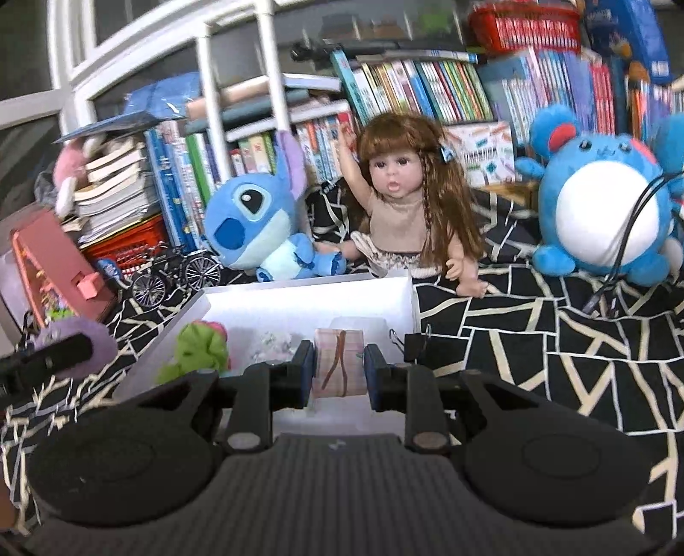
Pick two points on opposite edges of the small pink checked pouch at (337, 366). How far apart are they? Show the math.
Physical span ≈ 2.7 cm
Edge pixels: (336, 329), (339, 397)
Span in the image = √((339 − 336)² + (397 − 329)²) = 68 px
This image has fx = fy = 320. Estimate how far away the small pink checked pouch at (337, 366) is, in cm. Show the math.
Distance = focal length × physical span ÷ span in the image = 320 × 2.7 ÷ 68 = 12.7 cm
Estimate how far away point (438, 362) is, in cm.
27.9
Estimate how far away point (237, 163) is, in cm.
48.0
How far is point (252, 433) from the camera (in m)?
0.059
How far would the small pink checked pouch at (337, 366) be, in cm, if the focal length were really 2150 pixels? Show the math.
Distance = focal length × physical span ÷ span in the image = 2150 × 2.7 ÷ 68 = 85.4 cm
